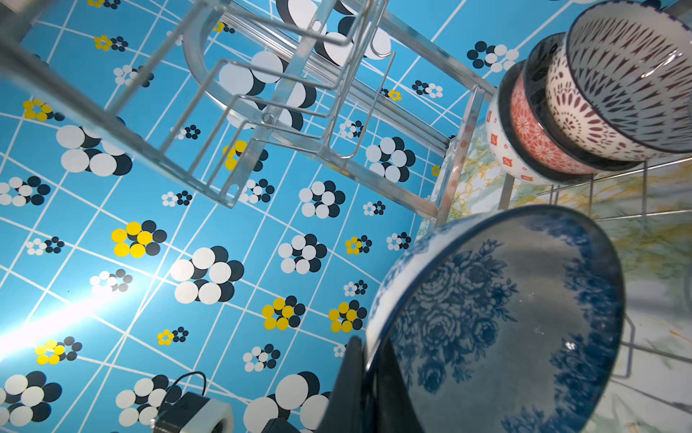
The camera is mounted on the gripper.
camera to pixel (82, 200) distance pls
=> About 20.9 in.
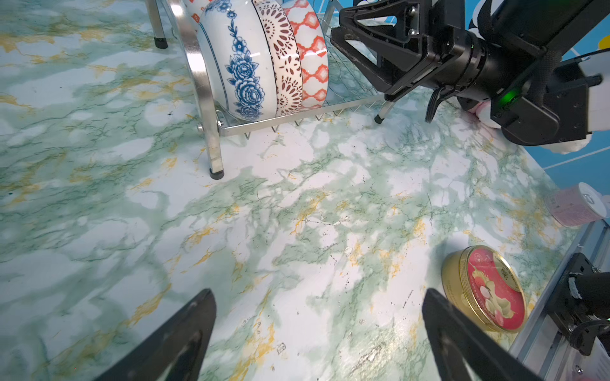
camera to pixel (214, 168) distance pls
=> About 9.7 in.
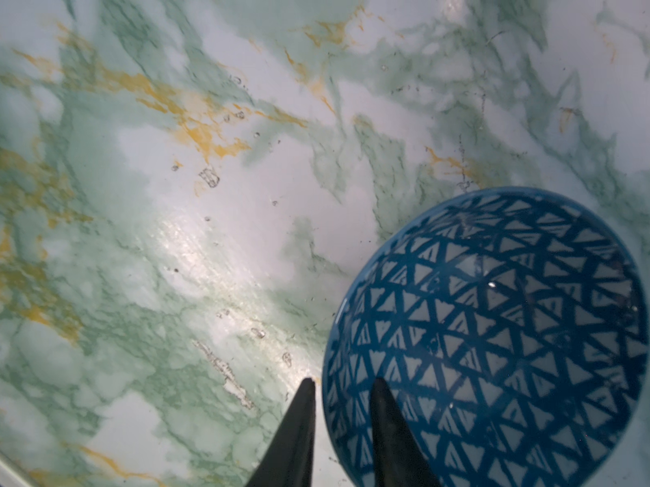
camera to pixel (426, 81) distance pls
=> About 5.2 in.
